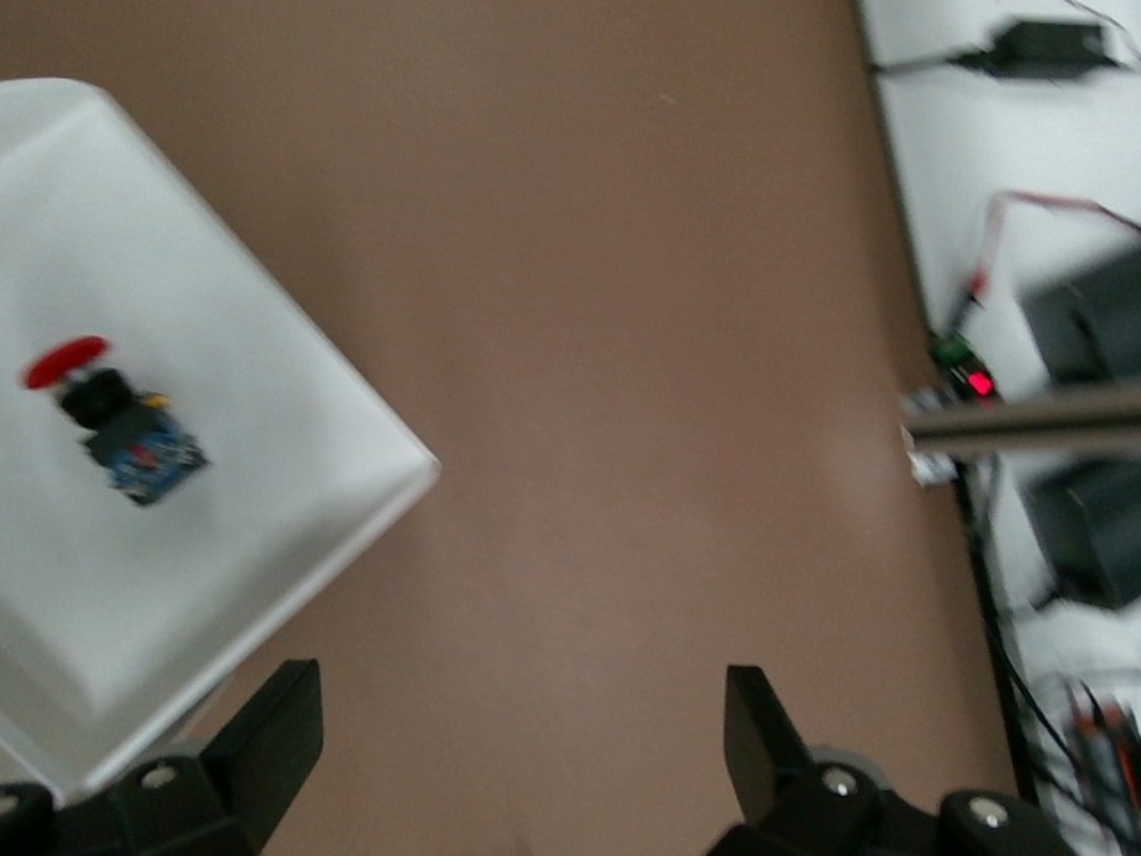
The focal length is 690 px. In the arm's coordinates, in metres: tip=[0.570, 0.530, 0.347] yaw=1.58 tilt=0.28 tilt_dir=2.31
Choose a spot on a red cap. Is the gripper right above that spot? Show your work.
Red cap: pixel (73, 357)
Where the gripper would land: (456, 549)
Offset right in the image ~ -0.204 m
Offset up in the image ~ 0.117 m
Image right, in the arm's axes = (cos(yaw), sin(yaw)) = (cos(1.58), sin(1.58)) = (-0.009, 1.000)
Image up, in the arm's axes = (-sin(yaw), cos(yaw)) = (-1.000, -0.009)
Move = offset right * image right + offset up * image up = -0.204 * (-0.009, 1.000) + 0.117 * (-1.000, -0.009) = (-0.115, -0.205) m
New position = tip + move = (0.570, 0.530) + (-0.115, -0.205) = (0.455, 0.325) m
Distance to move = sqrt((-0.115)**2 + (-0.205)**2) = 0.235 m
Lined up (within 0.02 m)? 0.235 >= 0.02, so no
